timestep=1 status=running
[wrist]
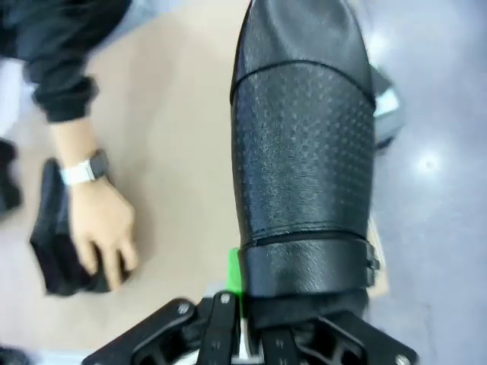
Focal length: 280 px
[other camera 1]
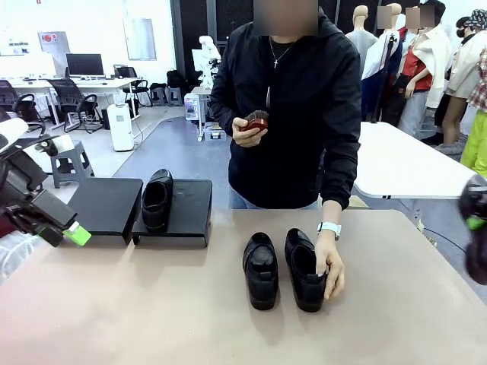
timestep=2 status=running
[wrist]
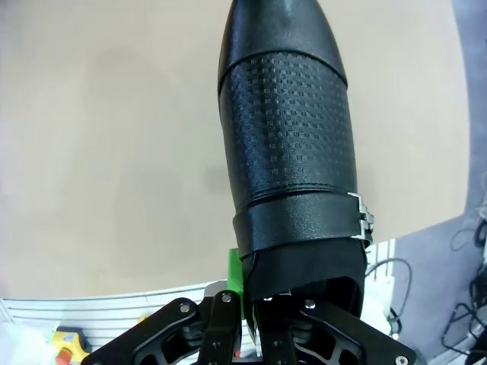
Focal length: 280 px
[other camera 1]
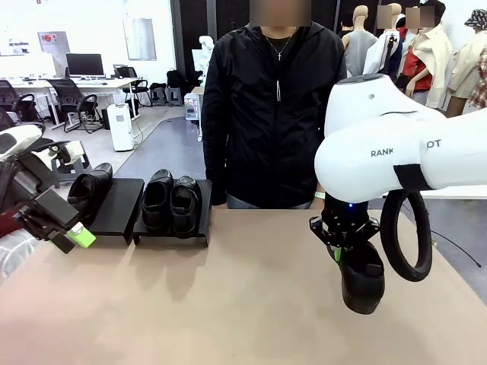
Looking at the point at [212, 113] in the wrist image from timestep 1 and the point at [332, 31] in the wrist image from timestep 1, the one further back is the point at [212, 113] in the wrist image from timestep 1.
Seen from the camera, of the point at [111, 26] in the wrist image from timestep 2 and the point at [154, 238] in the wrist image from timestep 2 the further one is the point at [154, 238] in the wrist image from timestep 2.
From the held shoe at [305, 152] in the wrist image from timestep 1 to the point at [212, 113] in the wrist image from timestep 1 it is 33.6 centimeters.
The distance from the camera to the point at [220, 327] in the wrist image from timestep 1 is 8.8 centimeters.
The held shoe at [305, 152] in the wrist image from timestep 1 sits 10.2 centimeters from the camera.
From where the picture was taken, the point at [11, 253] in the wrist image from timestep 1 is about 53.4 centimeters away.
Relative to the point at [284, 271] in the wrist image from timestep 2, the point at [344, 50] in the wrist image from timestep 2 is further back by 18.5 centimeters.
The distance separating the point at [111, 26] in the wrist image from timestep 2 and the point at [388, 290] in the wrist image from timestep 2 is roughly 69.9 centimeters.
